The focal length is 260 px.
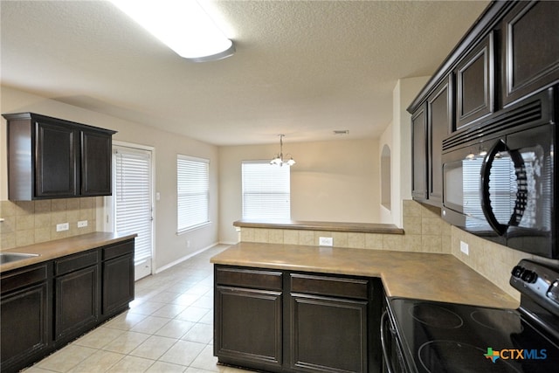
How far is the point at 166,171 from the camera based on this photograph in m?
4.91

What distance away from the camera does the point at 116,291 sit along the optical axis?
3.12m

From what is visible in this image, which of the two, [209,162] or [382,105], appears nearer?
[382,105]

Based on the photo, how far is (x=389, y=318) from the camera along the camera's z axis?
1.52 metres

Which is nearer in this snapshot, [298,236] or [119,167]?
[298,236]

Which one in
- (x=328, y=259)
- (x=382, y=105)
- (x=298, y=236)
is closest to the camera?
(x=328, y=259)

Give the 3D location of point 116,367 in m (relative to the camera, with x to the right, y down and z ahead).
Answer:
(-1.41, 1.57, 2.28)

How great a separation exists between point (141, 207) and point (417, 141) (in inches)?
162

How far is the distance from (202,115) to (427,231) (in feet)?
10.4

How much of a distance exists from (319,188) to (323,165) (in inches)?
21.4

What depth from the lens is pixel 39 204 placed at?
9.47ft

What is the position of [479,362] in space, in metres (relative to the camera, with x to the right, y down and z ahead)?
(0.78, 0.68, 1.02)

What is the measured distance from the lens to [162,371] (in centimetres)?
223

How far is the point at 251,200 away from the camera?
6695mm

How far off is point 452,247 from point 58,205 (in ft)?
13.8

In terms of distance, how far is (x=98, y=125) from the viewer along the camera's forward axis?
3.58 m

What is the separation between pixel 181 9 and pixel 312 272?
189cm

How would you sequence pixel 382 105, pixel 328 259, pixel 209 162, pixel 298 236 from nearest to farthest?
pixel 328 259 → pixel 298 236 → pixel 382 105 → pixel 209 162

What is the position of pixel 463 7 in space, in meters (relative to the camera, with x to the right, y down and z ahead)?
(1.03, -1.01, 1.47)

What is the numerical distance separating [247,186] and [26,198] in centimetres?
447

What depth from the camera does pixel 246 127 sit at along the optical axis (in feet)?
15.2

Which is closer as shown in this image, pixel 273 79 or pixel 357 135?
pixel 273 79

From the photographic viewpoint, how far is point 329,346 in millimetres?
2002
